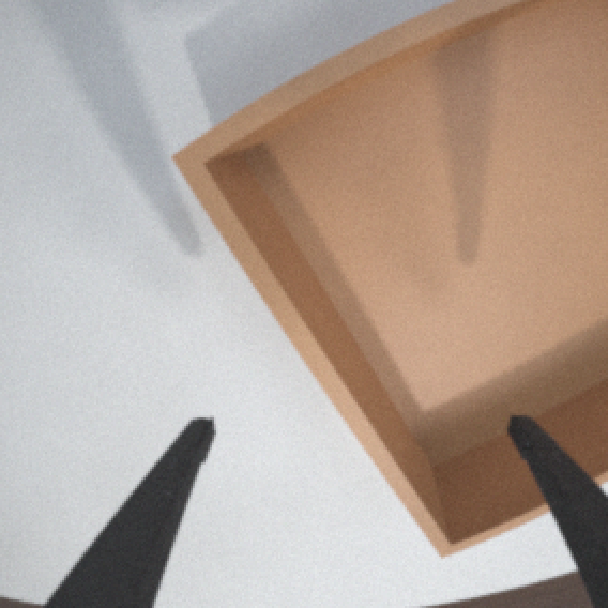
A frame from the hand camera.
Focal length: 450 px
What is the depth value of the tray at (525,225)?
The z-distance from the camera to the tray at (525,225) is 143 mm.

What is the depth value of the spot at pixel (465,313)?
The z-distance from the camera to the spot at pixel (465,313) is 157 mm.

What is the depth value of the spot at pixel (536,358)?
The z-distance from the camera to the spot at pixel (536,358) is 161 mm.

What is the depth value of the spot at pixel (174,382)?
The z-distance from the camera to the spot at pixel (174,382) is 179 mm.

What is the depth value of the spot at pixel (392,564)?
The z-distance from the camera to the spot at pixel (392,564) is 216 mm.

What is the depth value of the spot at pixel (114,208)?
The z-distance from the camera to the spot at pixel (114,208) is 154 mm.

